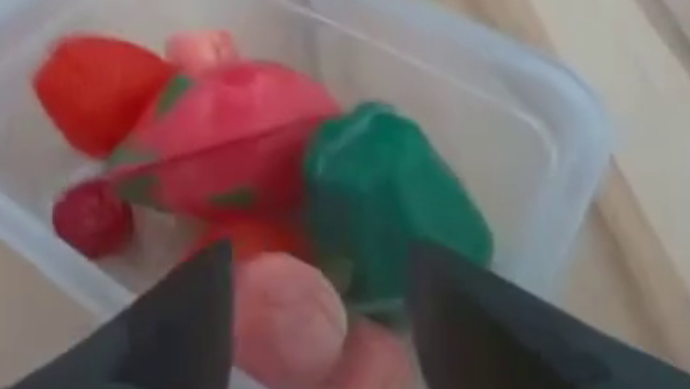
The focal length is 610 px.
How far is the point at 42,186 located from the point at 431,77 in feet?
0.483

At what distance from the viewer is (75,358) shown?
0.062m

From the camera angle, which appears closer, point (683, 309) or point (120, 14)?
point (683, 309)

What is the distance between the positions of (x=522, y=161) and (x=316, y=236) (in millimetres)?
90

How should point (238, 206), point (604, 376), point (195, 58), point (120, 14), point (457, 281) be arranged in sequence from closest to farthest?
point (604, 376) → point (457, 281) → point (238, 206) → point (195, 58) → point (120, 14)

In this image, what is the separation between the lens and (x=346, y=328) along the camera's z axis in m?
0.157

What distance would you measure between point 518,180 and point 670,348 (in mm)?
64

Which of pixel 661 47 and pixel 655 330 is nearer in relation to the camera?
pixel 655 330

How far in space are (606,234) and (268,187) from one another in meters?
0.111

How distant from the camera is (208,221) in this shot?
0.534 ft

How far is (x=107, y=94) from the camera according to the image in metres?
0.174

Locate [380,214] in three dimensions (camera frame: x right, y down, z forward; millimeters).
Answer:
(8, 4, 147)

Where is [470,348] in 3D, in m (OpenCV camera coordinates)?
(0.016, 0.020, 0.085)

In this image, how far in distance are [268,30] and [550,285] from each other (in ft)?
0.462

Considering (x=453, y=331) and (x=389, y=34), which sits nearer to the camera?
(x=453, y=331)

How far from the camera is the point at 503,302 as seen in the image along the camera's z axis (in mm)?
82

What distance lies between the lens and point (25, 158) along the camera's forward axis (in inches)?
8.01

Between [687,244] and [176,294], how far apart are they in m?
0.177

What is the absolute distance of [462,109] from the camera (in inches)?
8.92

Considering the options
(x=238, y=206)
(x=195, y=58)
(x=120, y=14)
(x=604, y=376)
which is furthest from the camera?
(x=120, y=14)

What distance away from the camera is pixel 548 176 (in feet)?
0.691

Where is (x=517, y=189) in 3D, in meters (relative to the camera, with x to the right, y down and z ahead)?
(0.056, -0.002, 0.207)

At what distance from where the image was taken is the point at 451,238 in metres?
0.149
